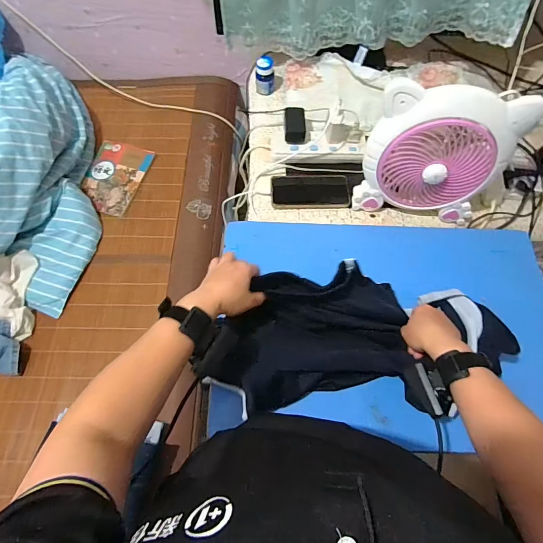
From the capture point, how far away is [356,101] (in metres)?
0.789

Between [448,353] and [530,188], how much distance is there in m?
0.493

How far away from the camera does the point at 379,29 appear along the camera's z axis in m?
0.756

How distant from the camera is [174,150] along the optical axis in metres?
1.142

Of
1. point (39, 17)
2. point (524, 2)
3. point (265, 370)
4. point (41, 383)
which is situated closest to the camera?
point (265, 370)

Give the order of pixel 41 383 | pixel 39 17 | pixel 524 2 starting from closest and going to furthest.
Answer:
pixel 524 2
pixel 41 383
pixel 39 17

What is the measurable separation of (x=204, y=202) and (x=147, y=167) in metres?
0.224

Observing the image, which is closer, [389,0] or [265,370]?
[265,370]

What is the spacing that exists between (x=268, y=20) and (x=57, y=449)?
842 millimetres

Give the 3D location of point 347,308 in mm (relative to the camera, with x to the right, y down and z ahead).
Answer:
(119, 59, 550)

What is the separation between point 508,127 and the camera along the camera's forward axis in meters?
0.542

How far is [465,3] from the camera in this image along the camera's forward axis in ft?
2.390

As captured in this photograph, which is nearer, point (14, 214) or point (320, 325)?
point (320, 325)

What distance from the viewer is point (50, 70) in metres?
1.127

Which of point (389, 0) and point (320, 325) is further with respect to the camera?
point (389, 0)

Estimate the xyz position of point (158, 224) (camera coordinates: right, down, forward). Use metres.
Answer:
(-0.339, -0.142, 1.044)

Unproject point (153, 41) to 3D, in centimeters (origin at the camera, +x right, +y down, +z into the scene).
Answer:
(-40.1, -78.1, 118.3)

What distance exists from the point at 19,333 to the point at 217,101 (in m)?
0.942

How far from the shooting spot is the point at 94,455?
29.6 cm

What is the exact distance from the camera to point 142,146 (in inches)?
44.74

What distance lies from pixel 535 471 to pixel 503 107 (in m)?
0.492

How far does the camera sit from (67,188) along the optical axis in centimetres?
99.2

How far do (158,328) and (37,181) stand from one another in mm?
774
